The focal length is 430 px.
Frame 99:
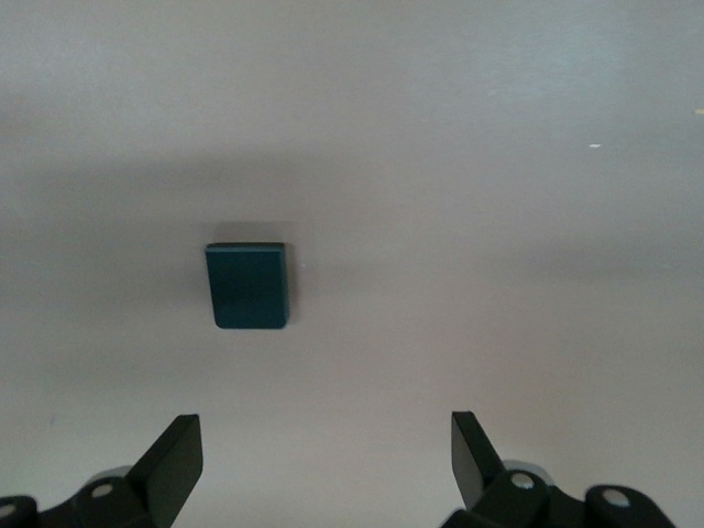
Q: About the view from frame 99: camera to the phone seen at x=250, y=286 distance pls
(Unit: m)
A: Its depth is about 0.393 metres.
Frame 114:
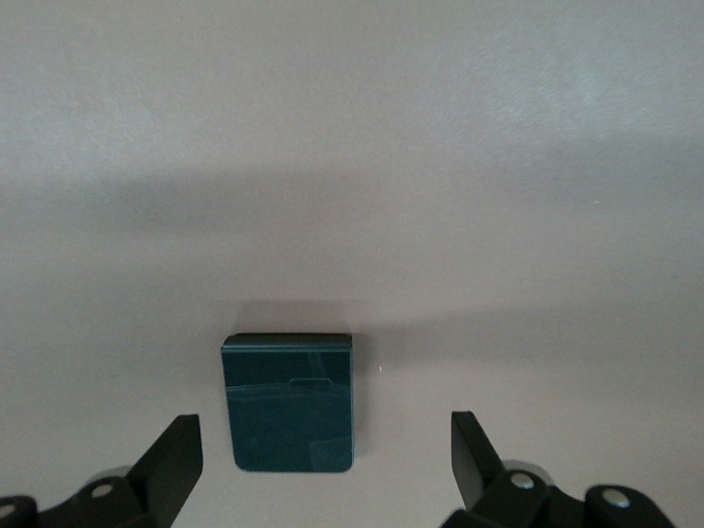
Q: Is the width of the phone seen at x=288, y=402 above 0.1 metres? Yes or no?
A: No
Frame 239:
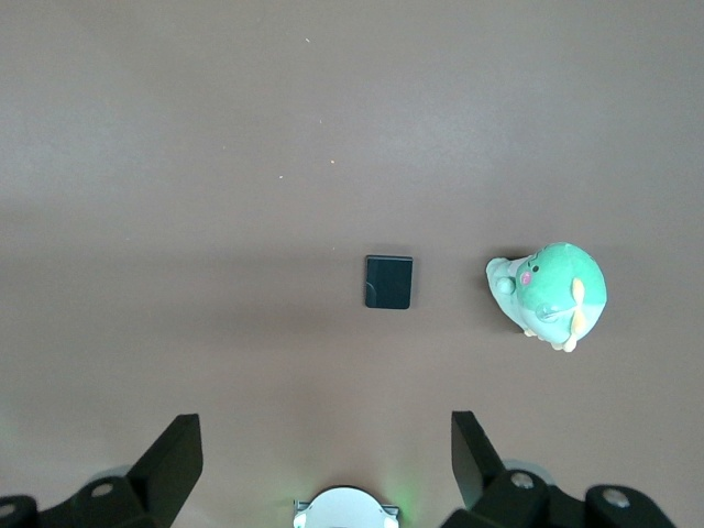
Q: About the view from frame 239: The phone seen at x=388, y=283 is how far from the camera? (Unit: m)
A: 0.667 metres, roughly.
